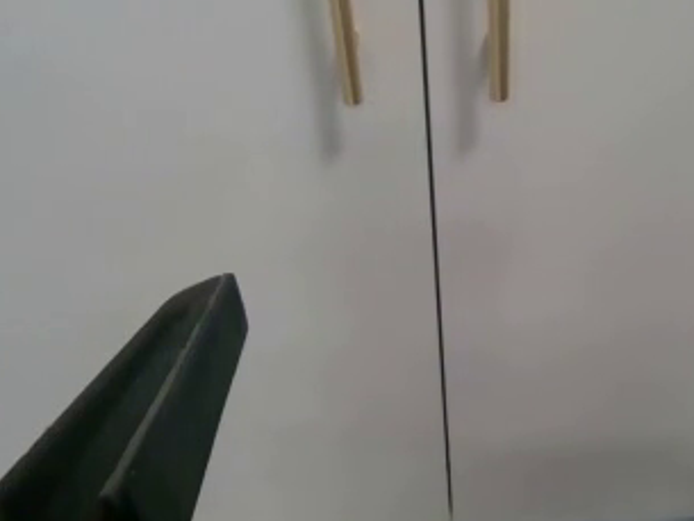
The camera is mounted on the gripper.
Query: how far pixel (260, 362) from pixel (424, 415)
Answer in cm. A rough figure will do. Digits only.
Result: 12
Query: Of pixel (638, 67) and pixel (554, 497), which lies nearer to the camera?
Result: pixel (638, 67)
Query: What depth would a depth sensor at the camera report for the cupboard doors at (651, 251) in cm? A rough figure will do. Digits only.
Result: 44
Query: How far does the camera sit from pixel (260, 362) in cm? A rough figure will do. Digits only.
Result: 51
